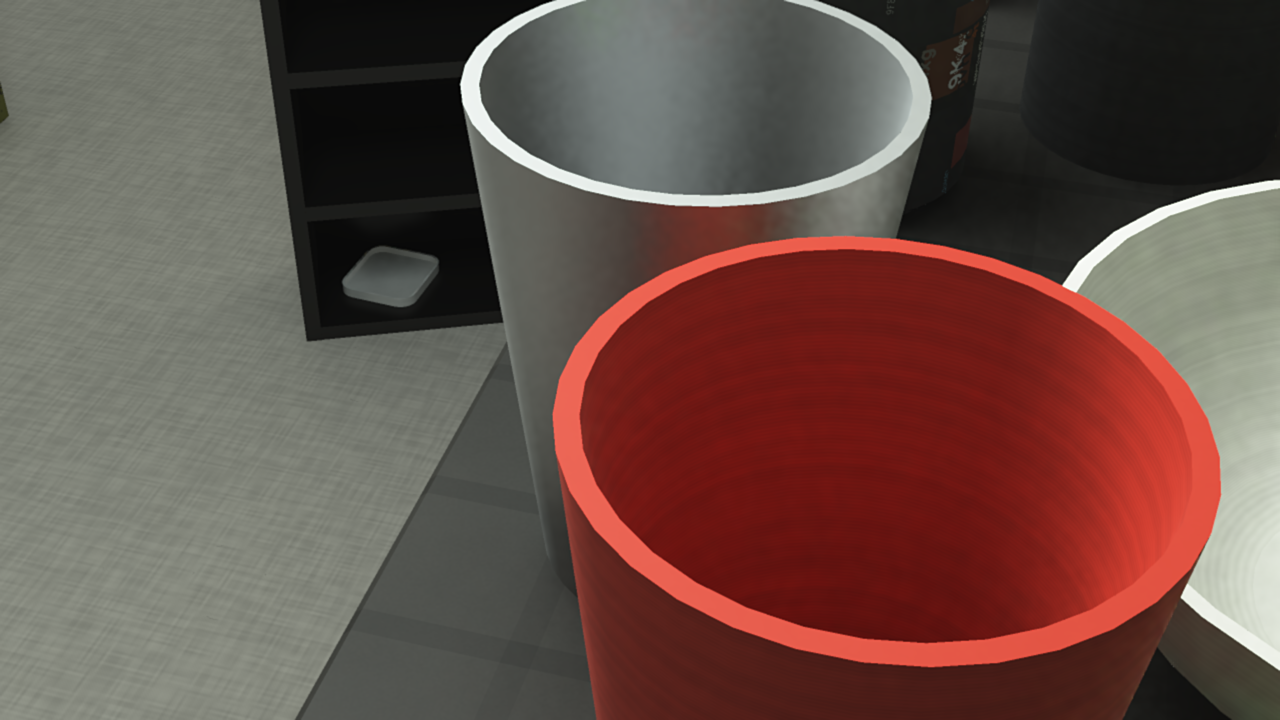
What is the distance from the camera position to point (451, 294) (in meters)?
1.866

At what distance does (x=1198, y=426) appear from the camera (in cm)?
18.3

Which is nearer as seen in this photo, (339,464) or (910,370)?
(910,370)

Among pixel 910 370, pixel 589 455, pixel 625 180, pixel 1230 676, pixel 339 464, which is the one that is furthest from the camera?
pixel 339 464

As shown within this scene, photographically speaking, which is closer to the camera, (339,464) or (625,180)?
(625,180)

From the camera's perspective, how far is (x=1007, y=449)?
0.216m

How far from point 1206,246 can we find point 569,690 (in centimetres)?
16.2

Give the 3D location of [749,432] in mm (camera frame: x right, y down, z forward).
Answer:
(15, 10, 223)

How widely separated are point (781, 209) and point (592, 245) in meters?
0.030

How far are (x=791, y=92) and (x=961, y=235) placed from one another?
13.4 centimetres

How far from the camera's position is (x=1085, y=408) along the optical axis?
0.204 meters

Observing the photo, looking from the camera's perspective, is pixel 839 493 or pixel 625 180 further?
pixel 625 180

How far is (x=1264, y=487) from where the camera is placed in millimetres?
337

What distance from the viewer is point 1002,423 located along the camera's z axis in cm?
21.5

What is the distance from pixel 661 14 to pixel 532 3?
1497mm

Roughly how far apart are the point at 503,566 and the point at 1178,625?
13.3 centimetres

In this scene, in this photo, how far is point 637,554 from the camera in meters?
0.165

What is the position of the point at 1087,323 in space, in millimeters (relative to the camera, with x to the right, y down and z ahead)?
(55, -5, 200)

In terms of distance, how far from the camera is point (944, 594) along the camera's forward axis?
0.234m

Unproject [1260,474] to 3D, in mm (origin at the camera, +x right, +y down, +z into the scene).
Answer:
(130, 24, 339)

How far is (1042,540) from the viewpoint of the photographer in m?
0.216

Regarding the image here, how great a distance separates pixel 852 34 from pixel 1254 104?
0.194 m

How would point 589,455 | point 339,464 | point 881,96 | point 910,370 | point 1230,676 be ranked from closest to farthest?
point 589,455 < point 910,370 < point 1230,676 < point 881,96 < point 339,464
